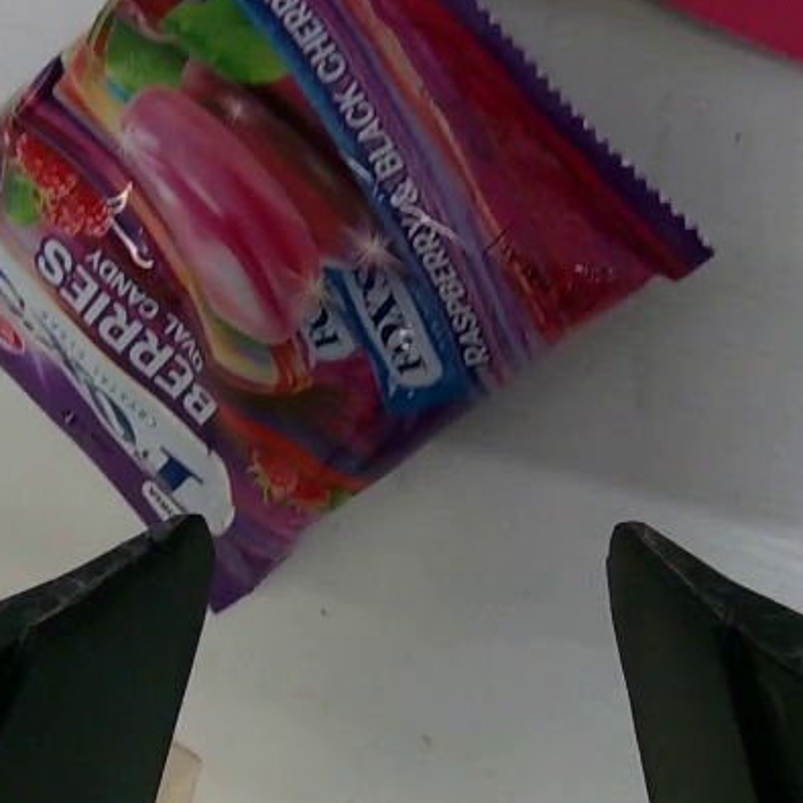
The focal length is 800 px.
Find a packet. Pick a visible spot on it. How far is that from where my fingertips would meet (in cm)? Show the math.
Where the fingertips would meet: pixel (405, 538), depth ≈ 14.9 cm
Packet: pixel (289, 216), depth ≈ 15.2 cm
Ahead = object depth - fingertip depth = 15.2 - 14.9 = 0.3 cm
Right of the fingertips ≈ -2.2 cm
Down from the fingertips ≈ -6.1 cm
Straight-line distance = √(ahead² + right² + down²) = √(0.3² + (-2.2)² + (-6.1)²) = 6.5 cm
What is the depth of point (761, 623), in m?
0.09
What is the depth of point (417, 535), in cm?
20.7
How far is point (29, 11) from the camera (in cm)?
19.8
